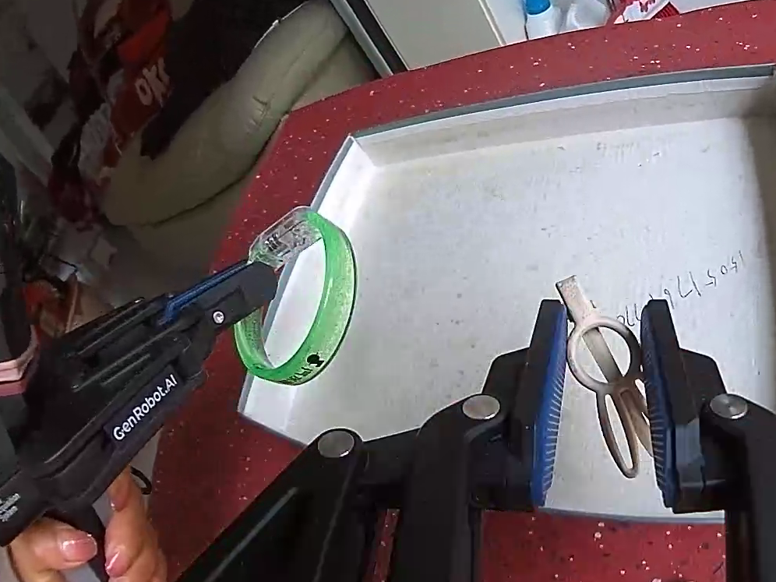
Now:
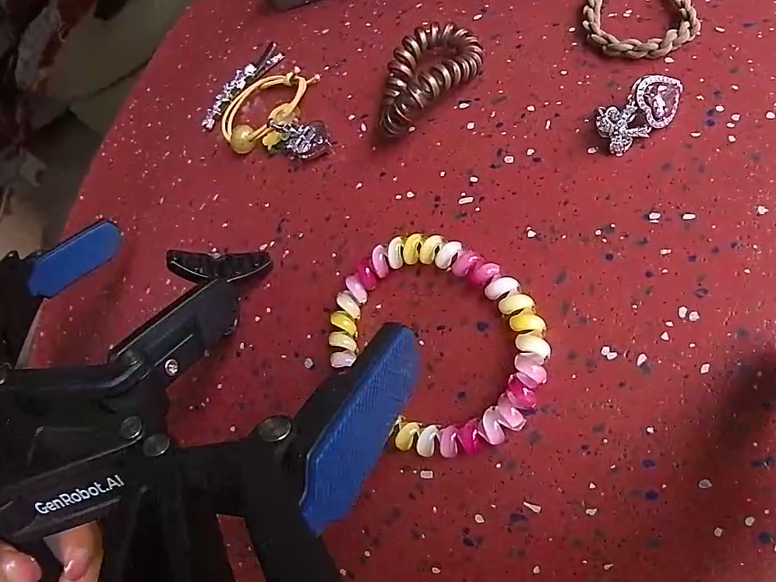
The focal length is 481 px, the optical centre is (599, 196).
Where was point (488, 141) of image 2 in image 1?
out of view
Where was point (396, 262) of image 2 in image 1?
out of view
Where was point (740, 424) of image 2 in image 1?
out of view
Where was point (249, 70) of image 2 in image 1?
hidden
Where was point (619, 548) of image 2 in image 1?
out of view
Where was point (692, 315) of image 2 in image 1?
out of view
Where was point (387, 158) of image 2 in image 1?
out of view
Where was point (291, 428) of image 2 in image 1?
on the gripper
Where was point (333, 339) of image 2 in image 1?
out of view
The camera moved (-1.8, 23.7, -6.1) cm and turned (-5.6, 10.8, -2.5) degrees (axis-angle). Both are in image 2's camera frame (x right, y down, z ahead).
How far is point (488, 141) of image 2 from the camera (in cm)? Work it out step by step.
Match in image 1: out of view, so can't triangulate
Depth by eye ~ 16.9 cm
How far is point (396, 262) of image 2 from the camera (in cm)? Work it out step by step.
Match in image 1: out of view, so can't triangulate
Depth by eye ~ 13.9 cm
